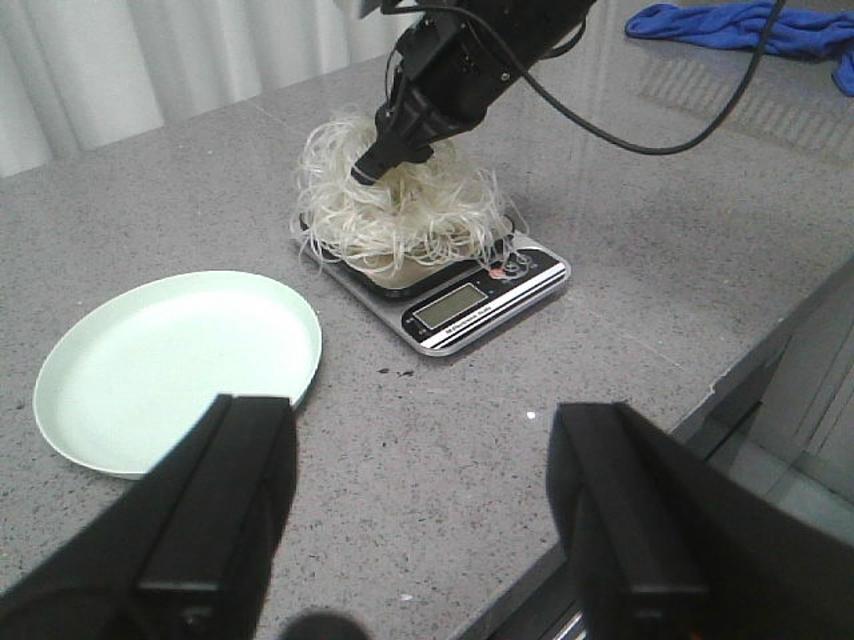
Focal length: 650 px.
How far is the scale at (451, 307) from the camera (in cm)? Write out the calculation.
Real span ≈ 14.9 cm
Opposite edges: (372, 311), (567, 279)
Apparent span = sqrt((567 - 372)^2 + (311 - 279)^2) = 198 px
Depth = focal length * real span / apparent span = 650 * 14.9 / 198 = 48.9 cm
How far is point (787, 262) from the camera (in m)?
0.535
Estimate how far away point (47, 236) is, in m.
0.593
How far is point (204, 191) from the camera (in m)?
0.647
